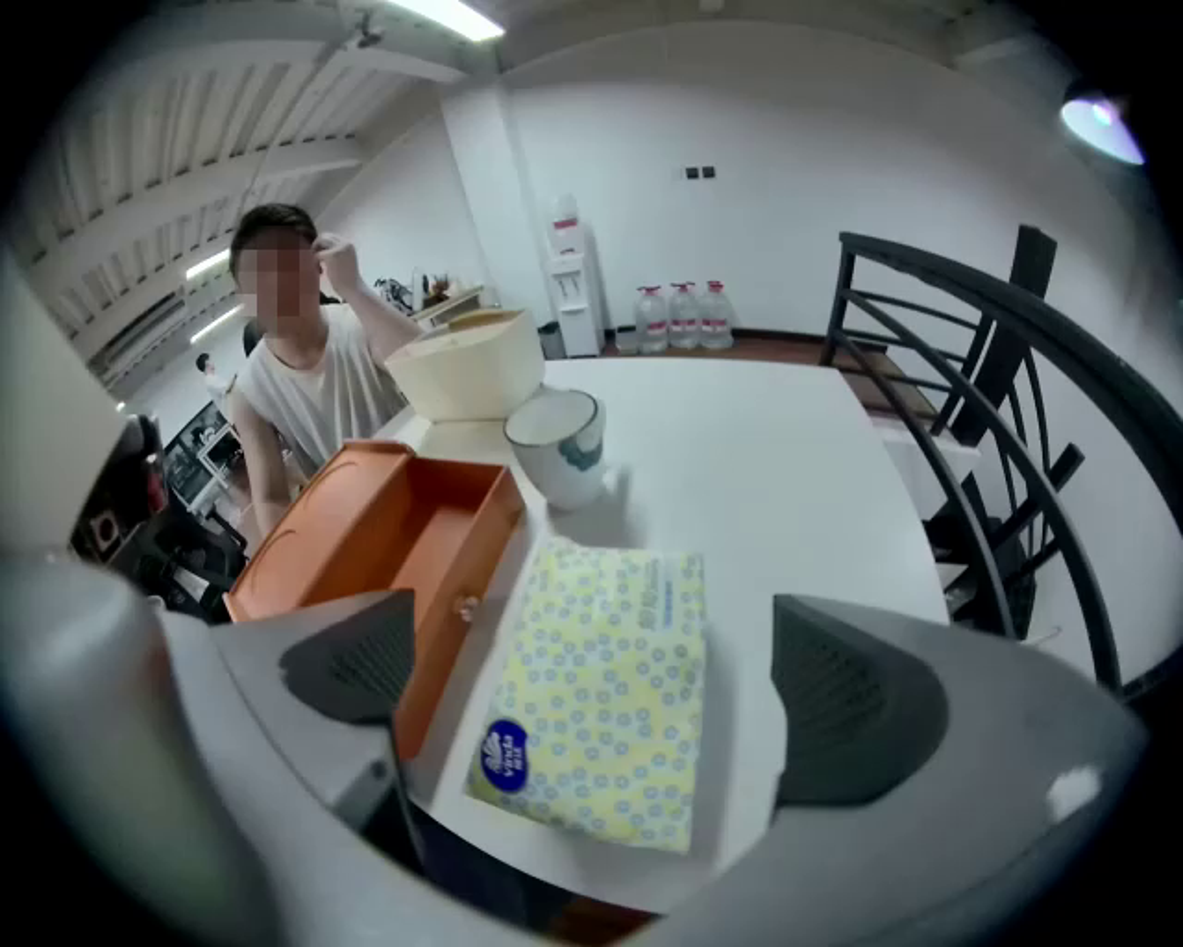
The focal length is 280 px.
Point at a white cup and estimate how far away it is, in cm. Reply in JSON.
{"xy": [555, 442], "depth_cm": 19.6}
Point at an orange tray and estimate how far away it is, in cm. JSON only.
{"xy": [416, 511], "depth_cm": 26.8}
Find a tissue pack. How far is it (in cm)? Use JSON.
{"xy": [601, 694], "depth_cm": 11.2}
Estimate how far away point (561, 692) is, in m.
0.115
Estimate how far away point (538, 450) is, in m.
0.200
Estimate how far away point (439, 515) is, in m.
0.264
